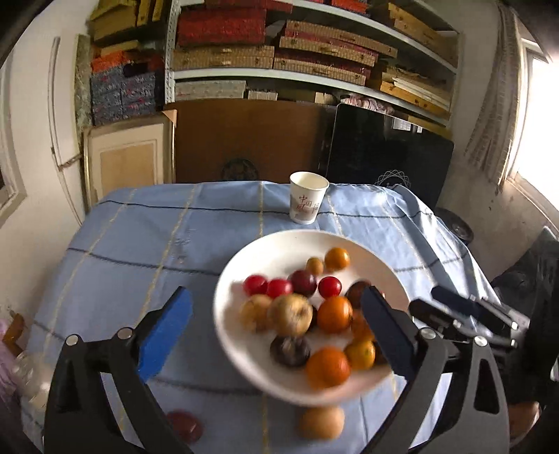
Q1. What does the dark red fruit at x=303, y=283 measure across?
A: 1.7 inches B: 1.2 inches
A1. B

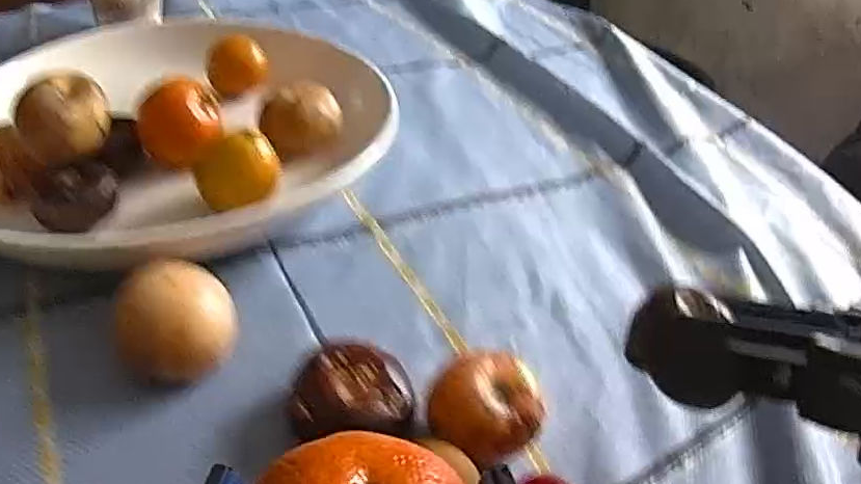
Q2. What does the tan round fruit at x=173, y=313 measure across?
A: 0.8 inches B: 1.7 inches C: 0.4 inches
A2. B

